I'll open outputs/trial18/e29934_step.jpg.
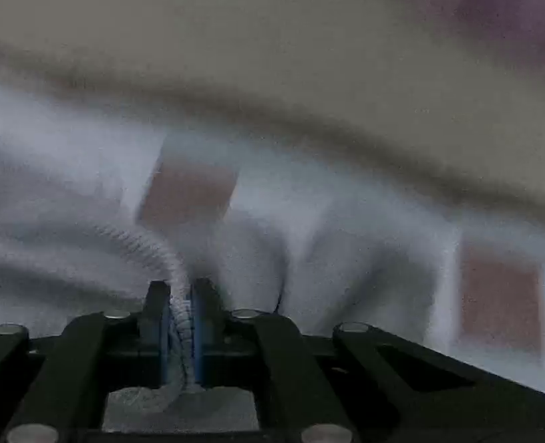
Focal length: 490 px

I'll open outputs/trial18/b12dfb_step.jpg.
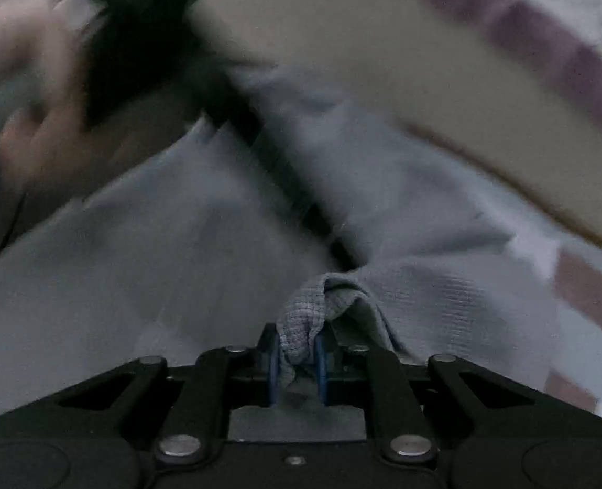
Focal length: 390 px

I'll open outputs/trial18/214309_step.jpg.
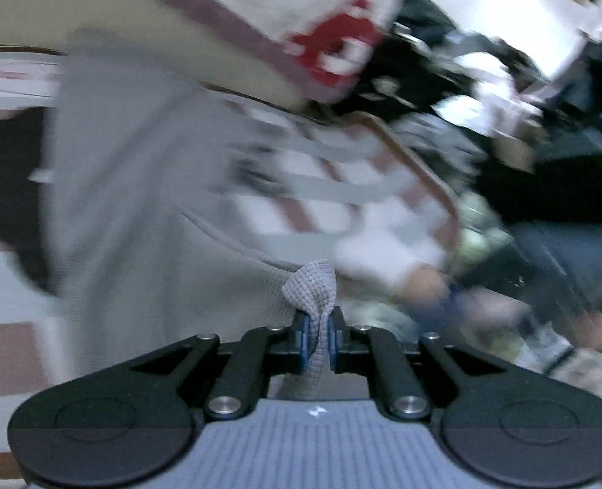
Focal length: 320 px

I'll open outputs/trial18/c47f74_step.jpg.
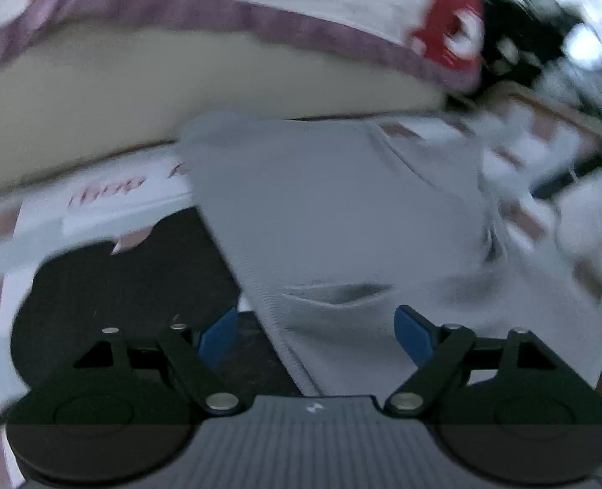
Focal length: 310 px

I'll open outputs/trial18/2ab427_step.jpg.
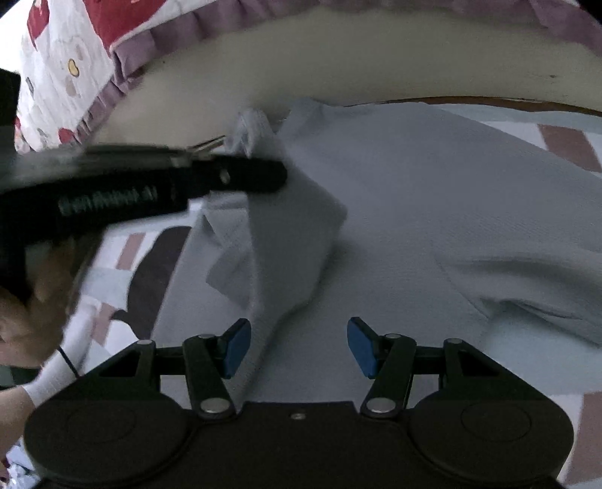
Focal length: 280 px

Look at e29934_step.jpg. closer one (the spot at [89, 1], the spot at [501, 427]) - the spot at [501, 427]
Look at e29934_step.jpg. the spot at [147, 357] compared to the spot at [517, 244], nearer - the spot at [147, 357]
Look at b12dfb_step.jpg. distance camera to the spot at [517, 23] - 24.1 centimeters
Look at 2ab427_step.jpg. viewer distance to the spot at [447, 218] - 19.7 centimeters
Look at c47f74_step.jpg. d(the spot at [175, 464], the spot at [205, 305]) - 18.9 centimeters
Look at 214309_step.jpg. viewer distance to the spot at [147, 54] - 42.4 centimeters
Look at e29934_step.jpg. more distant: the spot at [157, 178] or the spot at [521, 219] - the spot at [521, 219]
